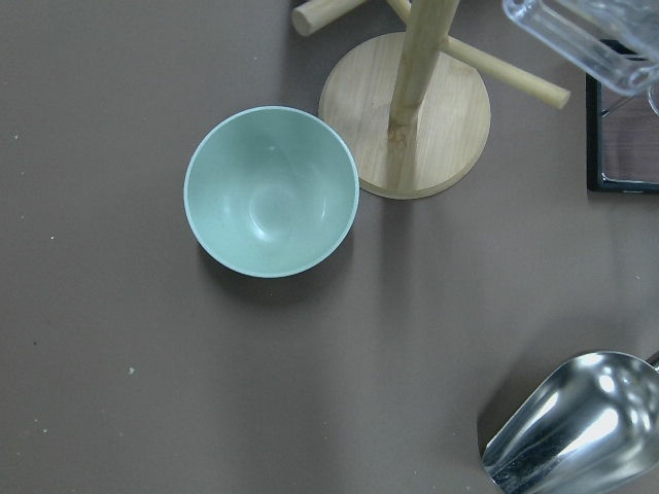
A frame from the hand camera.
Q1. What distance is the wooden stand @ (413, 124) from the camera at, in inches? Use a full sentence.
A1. The depth of the wooden stand @ (413, 124) is 16.3 inches.

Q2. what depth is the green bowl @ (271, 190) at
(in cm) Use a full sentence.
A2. The z-distance from the camera to the green bowl @ (271, 190) is 41.2 centimetres.

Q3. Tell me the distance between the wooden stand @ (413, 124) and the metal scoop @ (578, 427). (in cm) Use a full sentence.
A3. The distance separating the wooden stand @ (413, 124) and the metal scoop @ (578, 427) is roughly 28.1 centimetres.

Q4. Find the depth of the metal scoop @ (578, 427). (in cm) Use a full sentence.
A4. The camera sees the metal scoop @ (578, 427) at a depth of 37.4 centimetres.

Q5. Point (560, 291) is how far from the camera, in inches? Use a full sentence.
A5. From the lens, point (560, 291) is about 15.9 inches away.

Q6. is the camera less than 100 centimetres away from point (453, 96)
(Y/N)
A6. Y

